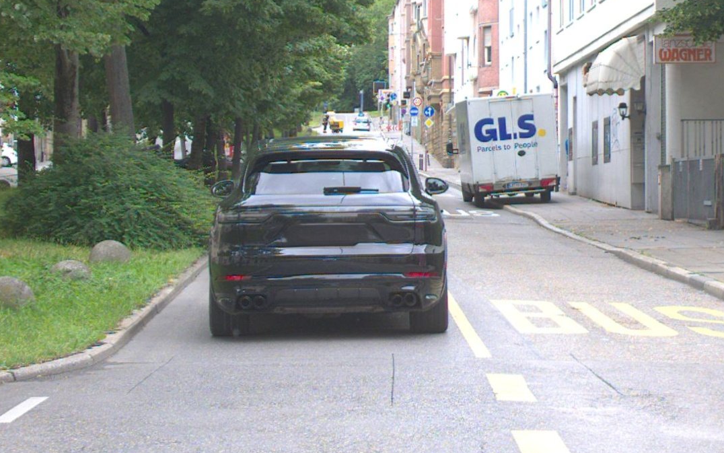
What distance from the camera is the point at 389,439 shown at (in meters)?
12.4

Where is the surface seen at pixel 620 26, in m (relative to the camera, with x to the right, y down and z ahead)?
(6.39, -4.89, 56.59)

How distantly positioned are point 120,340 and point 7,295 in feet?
7.38

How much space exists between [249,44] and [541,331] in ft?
84.4

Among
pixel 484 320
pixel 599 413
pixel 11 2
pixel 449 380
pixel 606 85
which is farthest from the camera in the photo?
pixel 606 85

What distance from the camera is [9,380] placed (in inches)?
613

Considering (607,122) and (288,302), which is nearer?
(288,302)

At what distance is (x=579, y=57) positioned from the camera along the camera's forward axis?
2658 inches

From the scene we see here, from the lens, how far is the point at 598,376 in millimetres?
16096

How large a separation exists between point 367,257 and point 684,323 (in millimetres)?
4996

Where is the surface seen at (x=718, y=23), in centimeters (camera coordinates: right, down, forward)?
(613, -347, 3942)

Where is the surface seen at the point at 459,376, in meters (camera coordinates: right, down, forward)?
(0.67, 1.03, 15.91)

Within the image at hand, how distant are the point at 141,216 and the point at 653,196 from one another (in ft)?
76.7

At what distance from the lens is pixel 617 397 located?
48.9 ft

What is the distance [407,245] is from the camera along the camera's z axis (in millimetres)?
18011

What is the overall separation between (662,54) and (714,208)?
577 cm

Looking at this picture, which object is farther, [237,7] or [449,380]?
[237,7]

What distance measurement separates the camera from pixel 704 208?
148ft

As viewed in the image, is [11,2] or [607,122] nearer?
[11,2]

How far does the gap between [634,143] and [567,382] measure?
3966cm

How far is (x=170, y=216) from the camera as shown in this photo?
3016 cm

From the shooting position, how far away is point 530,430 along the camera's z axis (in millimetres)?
12860

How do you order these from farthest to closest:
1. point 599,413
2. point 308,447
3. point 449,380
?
point 449,380 → point 599,413 → point 308,447
